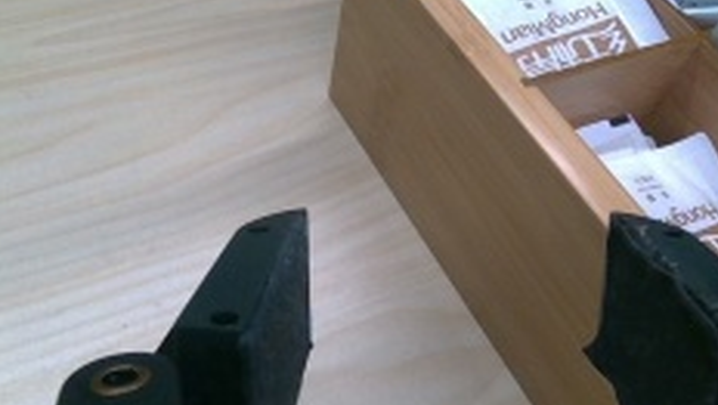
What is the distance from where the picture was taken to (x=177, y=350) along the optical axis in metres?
0.073

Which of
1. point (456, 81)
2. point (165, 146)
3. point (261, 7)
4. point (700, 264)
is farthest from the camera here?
point (261, 7)

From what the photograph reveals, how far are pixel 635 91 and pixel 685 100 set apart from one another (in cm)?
1.8

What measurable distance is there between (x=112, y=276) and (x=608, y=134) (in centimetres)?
15.7

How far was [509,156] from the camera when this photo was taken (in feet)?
0.569

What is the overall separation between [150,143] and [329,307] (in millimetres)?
89

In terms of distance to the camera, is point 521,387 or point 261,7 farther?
point 261,7

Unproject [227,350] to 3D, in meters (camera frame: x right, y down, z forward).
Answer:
(-0.014, 0.016, 0.072)

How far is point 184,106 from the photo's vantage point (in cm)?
25.5

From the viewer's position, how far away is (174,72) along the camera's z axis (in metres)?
0.266

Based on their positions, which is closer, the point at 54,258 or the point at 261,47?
the point at 54,258

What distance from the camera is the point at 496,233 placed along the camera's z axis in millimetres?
190

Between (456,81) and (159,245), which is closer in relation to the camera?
(456,81)

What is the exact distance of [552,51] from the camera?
203 mm

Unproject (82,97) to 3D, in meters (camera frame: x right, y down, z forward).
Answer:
(-0.100, -0.038, 0.251)

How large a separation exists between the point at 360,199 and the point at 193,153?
61 mm

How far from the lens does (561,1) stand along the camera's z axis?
8.40 inches

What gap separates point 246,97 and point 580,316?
155 millimetres

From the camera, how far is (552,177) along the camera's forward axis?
160 millimetres

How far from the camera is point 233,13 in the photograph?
29.2 centimetres

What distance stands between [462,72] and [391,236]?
70mm

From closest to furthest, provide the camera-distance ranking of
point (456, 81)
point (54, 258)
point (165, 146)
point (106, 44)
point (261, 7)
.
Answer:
1. point (456, 81)
2. point (54, 258)
3. point (165, 146)
4. point (106, 44)
5. point (261, 7)

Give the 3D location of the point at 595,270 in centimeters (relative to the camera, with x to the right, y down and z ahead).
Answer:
(5.6, 1.6, 15.6)
